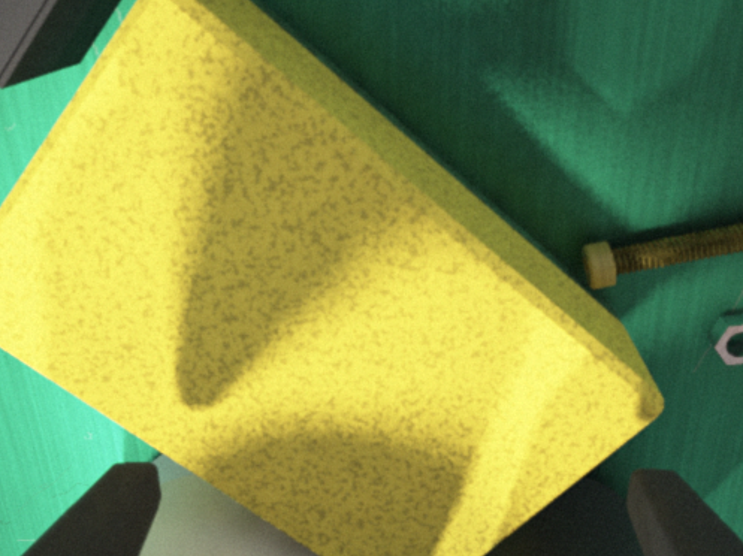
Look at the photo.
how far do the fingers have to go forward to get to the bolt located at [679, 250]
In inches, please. The bolt located at [679, 250]: 1.8 in.
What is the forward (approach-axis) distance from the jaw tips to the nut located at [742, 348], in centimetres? The nut located at [742, 348]: 4.9 cm.
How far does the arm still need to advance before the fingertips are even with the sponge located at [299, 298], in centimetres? About 1.7 cm, forward only.
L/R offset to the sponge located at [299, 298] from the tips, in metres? Close to 0.016 m to the left.
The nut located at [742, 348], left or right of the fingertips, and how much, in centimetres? I'd say 7.7 cm to the right.
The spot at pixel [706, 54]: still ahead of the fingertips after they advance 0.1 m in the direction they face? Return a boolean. False
